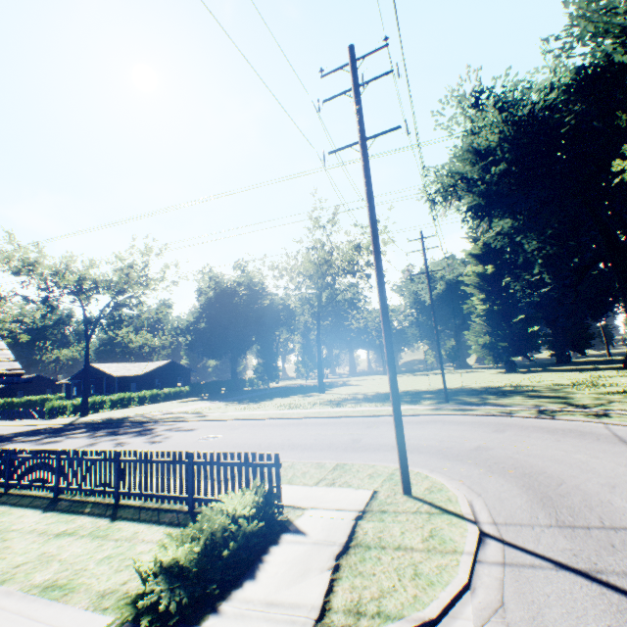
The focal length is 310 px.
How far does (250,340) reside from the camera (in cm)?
6169

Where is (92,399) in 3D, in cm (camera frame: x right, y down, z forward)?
(-2715, 1054, 3853)

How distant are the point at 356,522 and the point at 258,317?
193ft

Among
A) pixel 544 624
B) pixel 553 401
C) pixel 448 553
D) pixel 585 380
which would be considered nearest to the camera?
pixel 544 624

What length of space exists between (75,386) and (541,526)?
71.3m

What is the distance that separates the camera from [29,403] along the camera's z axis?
58656mm

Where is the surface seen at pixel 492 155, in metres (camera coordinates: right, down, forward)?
(18.62, -16.48, 32.66)

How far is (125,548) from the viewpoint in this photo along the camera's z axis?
19.4ft

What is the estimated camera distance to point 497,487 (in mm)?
7125

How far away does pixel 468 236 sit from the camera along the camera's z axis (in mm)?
52375

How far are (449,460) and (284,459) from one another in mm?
5155

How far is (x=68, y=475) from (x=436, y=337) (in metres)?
19.8

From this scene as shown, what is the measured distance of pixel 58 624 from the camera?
4.13 meters

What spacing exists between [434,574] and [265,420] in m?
16.9

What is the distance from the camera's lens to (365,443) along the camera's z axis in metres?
12.2

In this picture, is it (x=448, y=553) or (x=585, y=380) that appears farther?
(x=585, y=380)

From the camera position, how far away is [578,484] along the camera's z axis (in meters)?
6.91

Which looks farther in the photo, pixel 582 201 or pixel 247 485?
pixel 582 201

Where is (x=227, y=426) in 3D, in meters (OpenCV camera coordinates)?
(-5.22, 6.89, 19.09)

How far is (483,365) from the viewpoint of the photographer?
79875 mm

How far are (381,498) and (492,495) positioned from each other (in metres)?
2.36

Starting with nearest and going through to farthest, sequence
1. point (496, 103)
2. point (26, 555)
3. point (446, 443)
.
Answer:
point (26, 555) < point (446, 443) < point (496, 103)

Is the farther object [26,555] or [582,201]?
[582,201]
